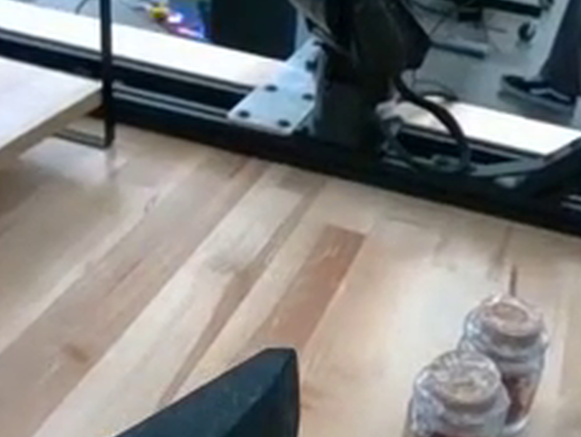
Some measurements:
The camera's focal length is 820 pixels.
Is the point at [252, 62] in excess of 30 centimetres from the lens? yes
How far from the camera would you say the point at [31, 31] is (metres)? 0.704
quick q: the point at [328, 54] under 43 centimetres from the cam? no
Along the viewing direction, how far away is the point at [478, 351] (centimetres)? 36.6
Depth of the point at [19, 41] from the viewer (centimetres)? 68.0
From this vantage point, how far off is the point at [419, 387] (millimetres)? 336
